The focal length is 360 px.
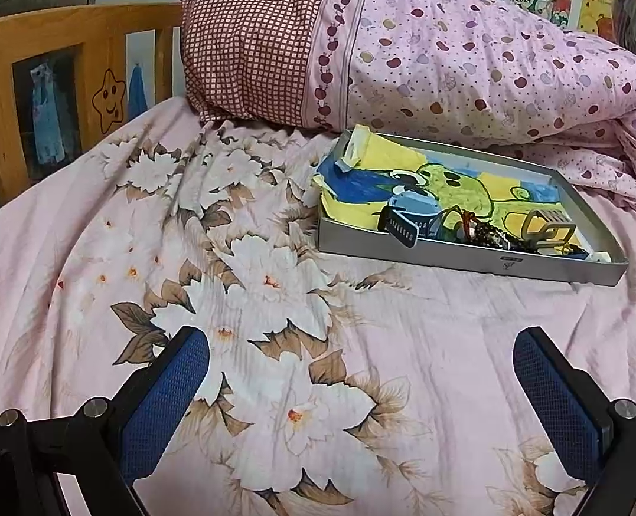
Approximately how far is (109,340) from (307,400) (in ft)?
0.456

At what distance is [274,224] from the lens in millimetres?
353

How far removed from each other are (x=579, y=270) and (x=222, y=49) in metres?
0.560

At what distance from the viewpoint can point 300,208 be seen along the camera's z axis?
381 mm

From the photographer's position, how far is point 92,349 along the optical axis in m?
0.209

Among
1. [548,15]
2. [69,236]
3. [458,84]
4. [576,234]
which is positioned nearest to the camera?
[69,236]

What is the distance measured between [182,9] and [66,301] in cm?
65.9

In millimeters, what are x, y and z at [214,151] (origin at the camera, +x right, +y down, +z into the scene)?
(-143, -141, 462)

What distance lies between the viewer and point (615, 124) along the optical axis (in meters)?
0.439

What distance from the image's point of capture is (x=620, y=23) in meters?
0.543

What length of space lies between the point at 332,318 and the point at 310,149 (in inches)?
11.87

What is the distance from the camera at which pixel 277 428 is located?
19.0 cm

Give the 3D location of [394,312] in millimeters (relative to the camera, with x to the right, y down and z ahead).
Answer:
(58, 42, 271)

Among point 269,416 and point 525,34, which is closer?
point 269,416

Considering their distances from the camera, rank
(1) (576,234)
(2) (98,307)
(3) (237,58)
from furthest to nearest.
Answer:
(3) (237,58) > (1) (576,234) > (2) (98,307)

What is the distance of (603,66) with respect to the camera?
36.4cm

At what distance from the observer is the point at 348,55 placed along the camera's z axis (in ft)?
1.460

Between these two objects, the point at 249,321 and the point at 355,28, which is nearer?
the point at 249,321

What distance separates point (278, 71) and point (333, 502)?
0.515m

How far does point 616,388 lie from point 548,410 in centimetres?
22.1

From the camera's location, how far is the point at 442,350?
0.796 feet

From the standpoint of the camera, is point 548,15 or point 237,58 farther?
point 548,15

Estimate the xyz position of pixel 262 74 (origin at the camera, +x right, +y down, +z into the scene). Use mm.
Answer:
(-89, -272, 489)
